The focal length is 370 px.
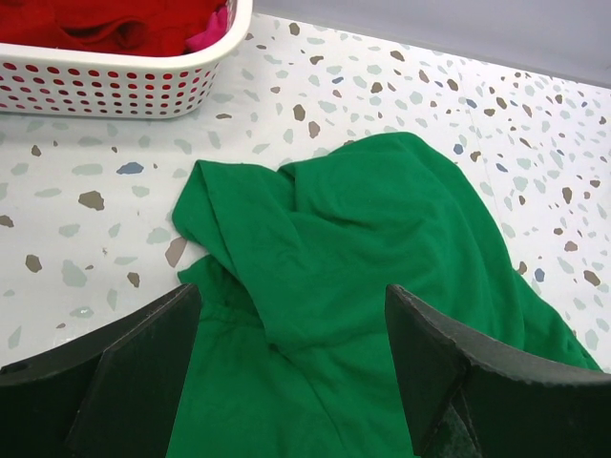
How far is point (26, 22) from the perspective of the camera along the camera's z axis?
0.752 feet

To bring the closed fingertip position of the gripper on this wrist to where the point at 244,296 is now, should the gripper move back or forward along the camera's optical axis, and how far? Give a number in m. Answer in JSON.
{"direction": "forward", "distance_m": 0.129}

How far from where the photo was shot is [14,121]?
0.28 m

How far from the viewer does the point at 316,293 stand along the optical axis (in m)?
0.29

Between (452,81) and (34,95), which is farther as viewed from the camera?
(452,81)

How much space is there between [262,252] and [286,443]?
0.13 m

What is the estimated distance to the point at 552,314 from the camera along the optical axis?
340 millimetres

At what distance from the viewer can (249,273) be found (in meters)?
0.28

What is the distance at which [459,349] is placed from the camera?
0.08 meters

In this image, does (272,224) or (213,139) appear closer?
(272,224)

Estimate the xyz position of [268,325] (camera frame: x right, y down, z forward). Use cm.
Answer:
(-3.0, 6.7, 26.4)

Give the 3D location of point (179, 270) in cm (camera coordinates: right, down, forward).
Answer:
(-9.8, 2.9, 27.7)

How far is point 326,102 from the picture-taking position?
0.38 metres

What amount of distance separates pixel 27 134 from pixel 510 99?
1.710 feet

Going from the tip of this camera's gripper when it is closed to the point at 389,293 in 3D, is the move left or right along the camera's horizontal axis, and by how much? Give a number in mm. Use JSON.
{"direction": "right", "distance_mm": 38}

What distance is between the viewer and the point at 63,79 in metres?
0.24

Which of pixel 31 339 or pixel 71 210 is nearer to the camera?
pixel 31 339

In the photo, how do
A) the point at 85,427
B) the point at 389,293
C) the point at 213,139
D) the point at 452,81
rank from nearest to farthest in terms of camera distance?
the point at 85,427, the point at 389,293, the point at 213,139, the point at 452,81

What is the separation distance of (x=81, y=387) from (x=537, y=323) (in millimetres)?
372

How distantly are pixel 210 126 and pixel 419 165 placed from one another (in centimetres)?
19.6

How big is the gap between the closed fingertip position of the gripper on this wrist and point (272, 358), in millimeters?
137

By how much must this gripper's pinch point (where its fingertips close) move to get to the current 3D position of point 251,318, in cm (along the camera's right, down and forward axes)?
(-3.6, 3.9, 12.5)

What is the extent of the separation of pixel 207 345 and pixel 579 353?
333mm

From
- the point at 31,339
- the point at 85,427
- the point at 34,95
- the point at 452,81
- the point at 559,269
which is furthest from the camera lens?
the point at 452,81

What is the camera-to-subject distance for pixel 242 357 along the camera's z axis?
0.26 m

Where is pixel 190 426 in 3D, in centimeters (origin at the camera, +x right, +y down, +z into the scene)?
(-7.8, 12.5, 23.7)

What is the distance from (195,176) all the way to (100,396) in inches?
9.62
